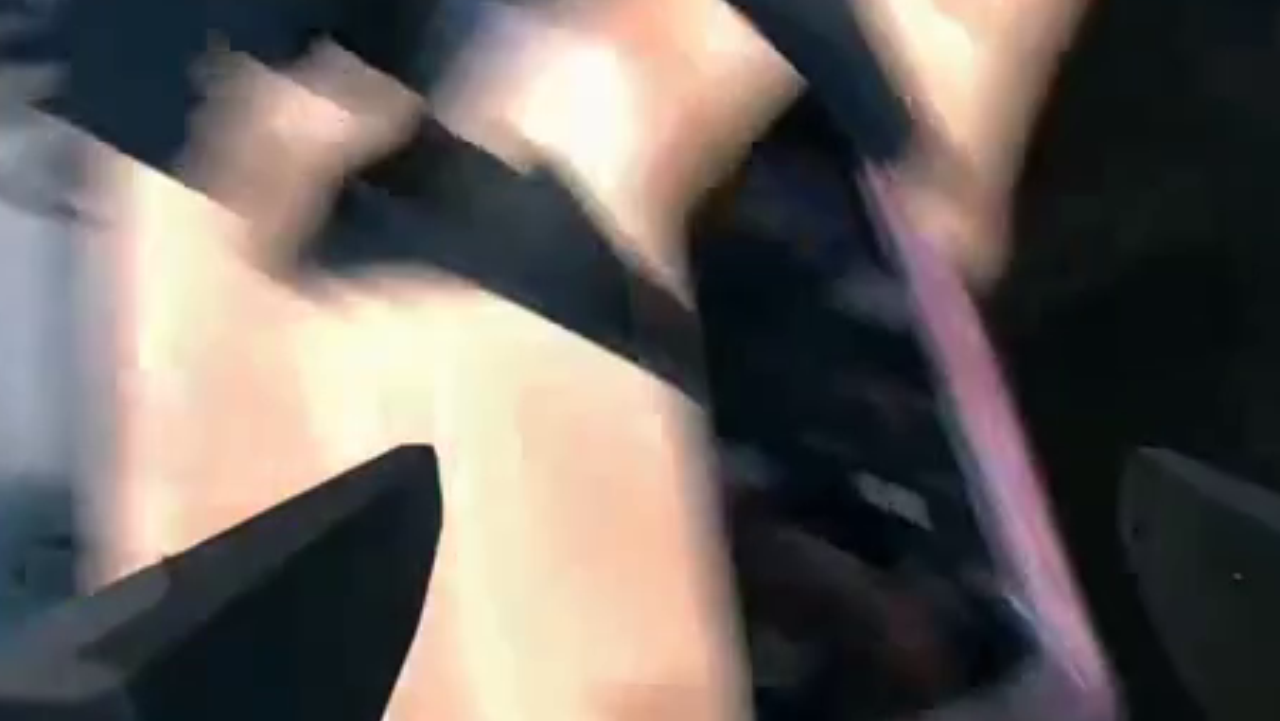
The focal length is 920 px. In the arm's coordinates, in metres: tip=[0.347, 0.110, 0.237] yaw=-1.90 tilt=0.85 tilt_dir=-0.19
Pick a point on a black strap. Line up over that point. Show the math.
Black strap: pixel (438, 208)
Where the gripper would land: (842, 707)
Gap right in the image ≈ -0.080 m
Gap up in the image ≈ 0.088 m
Image right, in the arm's axes = (cos(yaw), sin(yaw)) = (cos(-1.90), sin(-1.90)) = (-0.323, -0.946)
Image up, in the arm's axes = (-sin(yaw), cos(yaw)) = (0.946, -0.323)
Move = gap right × image right + gap up × image up = -0.080 × (-0.323, -0.946) + 0.088 × (0.946, -0.323) = (0.109, 0.047) m
Goal = tip + move = (0.347, 0.110) + (0.109, 0.047) = (0.456, 0.157) m
Length of the move = √(0.109² + 0.047²) = 0.119 m
Lined up before moving (within 0.02 m)? 0.119 ≥ 0.02, so no
